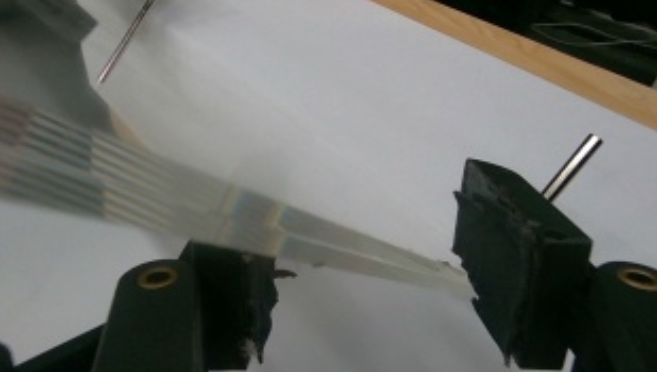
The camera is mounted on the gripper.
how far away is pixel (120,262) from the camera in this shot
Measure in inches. 7.6 in
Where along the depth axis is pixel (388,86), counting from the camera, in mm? 303 mm
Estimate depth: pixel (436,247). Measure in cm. 20.6 cm
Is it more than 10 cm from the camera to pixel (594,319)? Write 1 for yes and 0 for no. 0
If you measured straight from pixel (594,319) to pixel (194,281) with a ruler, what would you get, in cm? 6.0 cm
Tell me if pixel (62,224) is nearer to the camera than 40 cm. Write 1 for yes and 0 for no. 1
